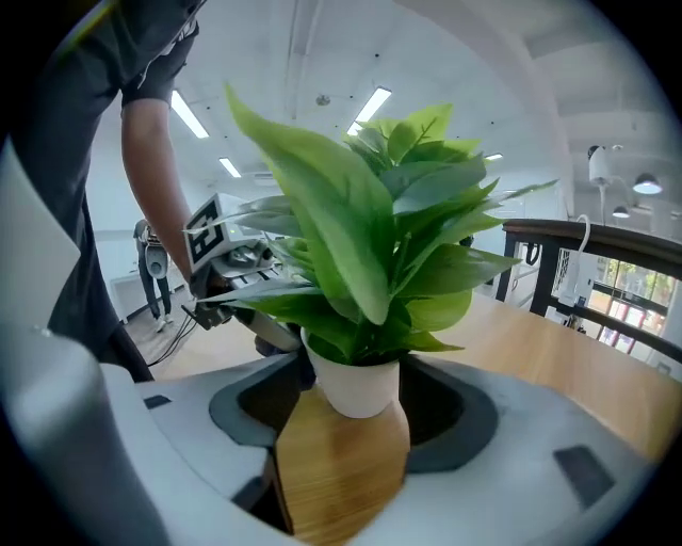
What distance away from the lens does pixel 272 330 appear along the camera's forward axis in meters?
0.163

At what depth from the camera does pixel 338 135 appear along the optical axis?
3.095 m

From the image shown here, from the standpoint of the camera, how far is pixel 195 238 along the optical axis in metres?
0.160

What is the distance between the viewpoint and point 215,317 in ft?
0.591

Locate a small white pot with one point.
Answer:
(358,389)
